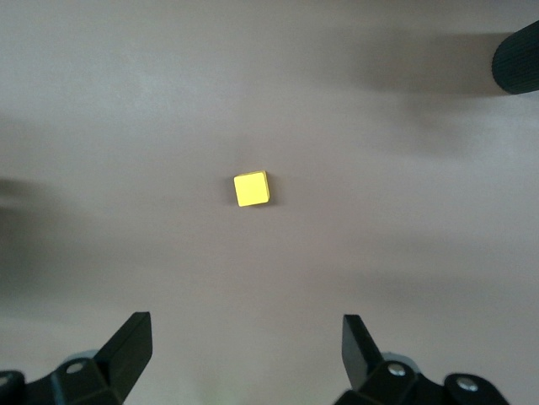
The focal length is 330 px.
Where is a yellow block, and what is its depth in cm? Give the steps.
Location: (251, 185)
Edges: (235, 191), (268, 186)
Size in pixels = sqrt((268 - 235)^2 + (191 - 186)^2) = 33 px
Actual size ≈ 5.4 cm
Distance = focal length * actual size / size in pixels = 330 * 5.4 / 33 = 54.0 cm
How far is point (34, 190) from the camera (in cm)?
60.3
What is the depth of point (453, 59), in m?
0.53
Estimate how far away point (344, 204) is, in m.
0.58
